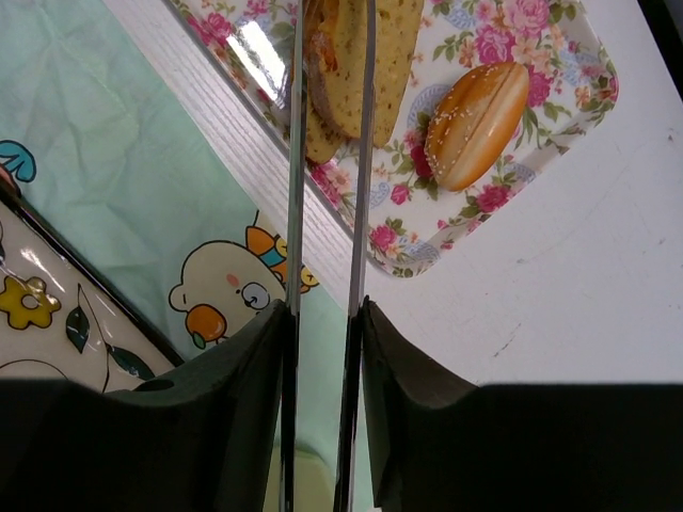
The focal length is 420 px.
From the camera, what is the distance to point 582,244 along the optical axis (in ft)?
1.056

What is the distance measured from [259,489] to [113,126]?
22.4cm

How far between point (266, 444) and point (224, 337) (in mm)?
176

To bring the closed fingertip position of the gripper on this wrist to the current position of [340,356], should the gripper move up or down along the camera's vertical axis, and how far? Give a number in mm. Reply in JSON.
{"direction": "down", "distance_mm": 50}

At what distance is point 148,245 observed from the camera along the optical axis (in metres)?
0.253

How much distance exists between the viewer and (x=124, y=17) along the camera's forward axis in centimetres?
23.2

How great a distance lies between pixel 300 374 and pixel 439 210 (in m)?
0.149

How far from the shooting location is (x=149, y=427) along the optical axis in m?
0.047

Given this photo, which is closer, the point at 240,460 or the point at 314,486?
the point at 240,460

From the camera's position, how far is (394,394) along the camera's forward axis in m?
0.071

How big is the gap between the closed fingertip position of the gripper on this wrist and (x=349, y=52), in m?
0.125

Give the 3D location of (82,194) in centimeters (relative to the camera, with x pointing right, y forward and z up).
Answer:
(-15.1, 24.1, 3.9)

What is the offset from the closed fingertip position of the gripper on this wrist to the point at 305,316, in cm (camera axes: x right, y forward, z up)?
(-1.8, 13.3, -2.0)

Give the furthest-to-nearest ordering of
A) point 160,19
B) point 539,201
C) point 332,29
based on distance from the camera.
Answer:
point 539,201 > point 160,19 > point 332,29

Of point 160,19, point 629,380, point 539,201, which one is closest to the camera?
point 160,19

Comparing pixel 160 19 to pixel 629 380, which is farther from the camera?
pixel 629 380

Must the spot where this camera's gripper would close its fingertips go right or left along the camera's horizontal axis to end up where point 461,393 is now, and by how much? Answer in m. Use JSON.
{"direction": "right", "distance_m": 0.026}

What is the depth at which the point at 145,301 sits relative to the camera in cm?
25.6

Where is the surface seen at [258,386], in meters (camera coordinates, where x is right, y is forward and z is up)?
(-0.019, 0.094, -0.028)

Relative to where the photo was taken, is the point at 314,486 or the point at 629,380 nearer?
the point at 314,486

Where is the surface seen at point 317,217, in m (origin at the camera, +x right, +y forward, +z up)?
(-0.016, 0.274, 0.030)

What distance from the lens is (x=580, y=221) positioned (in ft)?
1.042

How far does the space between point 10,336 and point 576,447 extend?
295mm

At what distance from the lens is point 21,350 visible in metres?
0.240

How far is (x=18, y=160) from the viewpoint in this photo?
9.08 inches

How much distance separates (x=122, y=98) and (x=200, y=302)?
0.128m

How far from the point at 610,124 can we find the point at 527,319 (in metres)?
0.159
